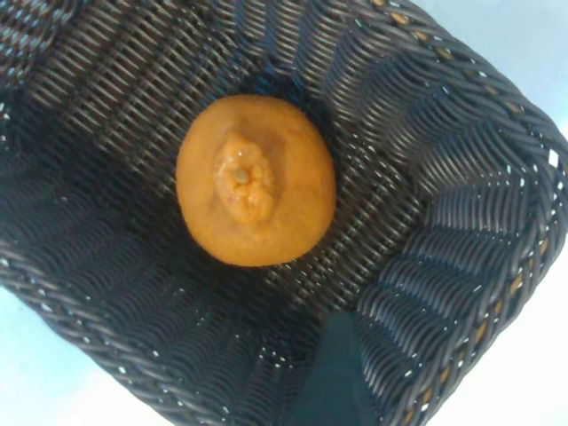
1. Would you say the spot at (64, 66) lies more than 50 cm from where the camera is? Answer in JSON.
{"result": false}
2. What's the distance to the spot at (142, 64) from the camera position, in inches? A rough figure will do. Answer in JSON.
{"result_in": 12}
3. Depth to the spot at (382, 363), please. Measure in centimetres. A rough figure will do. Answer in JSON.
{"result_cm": 26}
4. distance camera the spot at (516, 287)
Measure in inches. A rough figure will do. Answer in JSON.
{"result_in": 9}
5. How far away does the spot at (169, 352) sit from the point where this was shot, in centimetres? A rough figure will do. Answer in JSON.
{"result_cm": 25}
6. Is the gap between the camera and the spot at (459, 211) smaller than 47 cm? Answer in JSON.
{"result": true}
